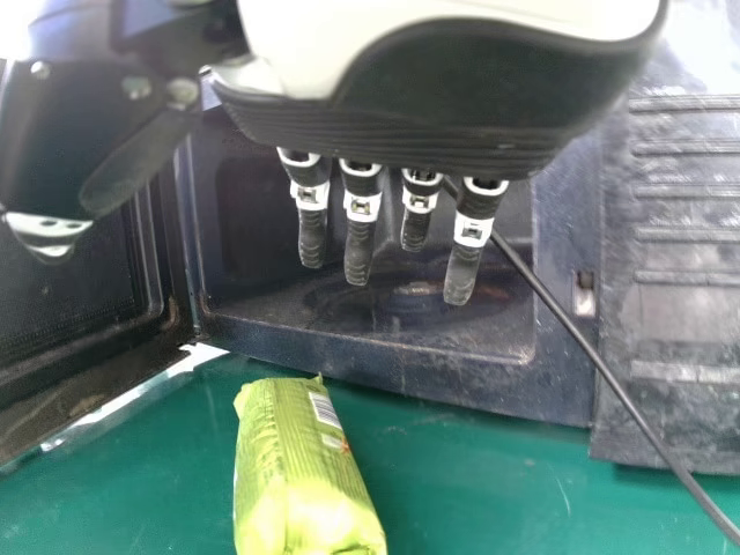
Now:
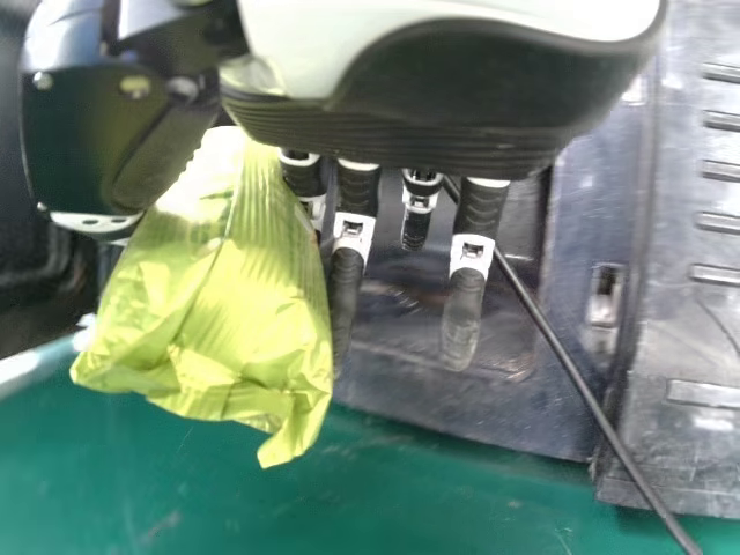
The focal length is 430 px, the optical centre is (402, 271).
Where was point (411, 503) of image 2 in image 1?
[449, 465]
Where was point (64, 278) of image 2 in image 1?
[162, 318]
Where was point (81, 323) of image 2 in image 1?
[183, 350]
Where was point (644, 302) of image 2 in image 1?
[602, 302]
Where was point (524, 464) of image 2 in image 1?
[542, 430]
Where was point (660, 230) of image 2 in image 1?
[607, 246]
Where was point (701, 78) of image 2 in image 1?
[628, 113]
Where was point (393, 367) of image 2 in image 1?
[431, 360]
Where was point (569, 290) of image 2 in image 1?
[555, 292]
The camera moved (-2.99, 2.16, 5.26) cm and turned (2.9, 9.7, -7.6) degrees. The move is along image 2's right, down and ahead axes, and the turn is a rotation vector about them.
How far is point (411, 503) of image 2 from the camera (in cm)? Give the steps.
Same point in image 1: (449, 465)
Lens distortion: too large to triangulate
Depth by eye ≈ 16.1 cm
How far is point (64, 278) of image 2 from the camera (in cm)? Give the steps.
Same point in image 1: (162, 318)
Lens distortion: too large to triangulate
Depth by eye ≈ 23.9 cm
